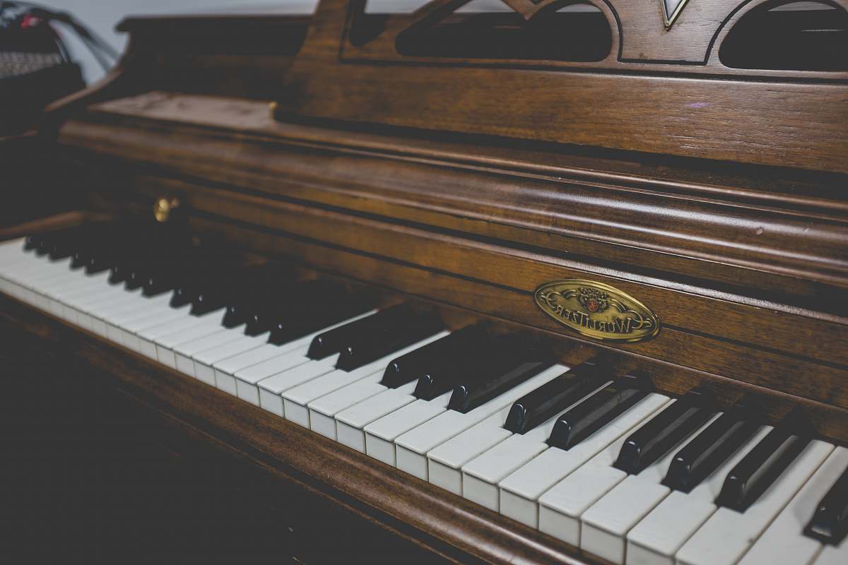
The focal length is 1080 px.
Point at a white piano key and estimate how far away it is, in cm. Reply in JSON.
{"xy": [565, 462], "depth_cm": 55.9}
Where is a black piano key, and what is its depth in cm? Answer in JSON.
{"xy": [470, 364], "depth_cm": 64.1}
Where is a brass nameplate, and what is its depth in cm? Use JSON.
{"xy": [597, 310], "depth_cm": 62.1}
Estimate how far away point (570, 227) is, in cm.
62.7
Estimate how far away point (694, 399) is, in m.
0.595
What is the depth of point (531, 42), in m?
0.760
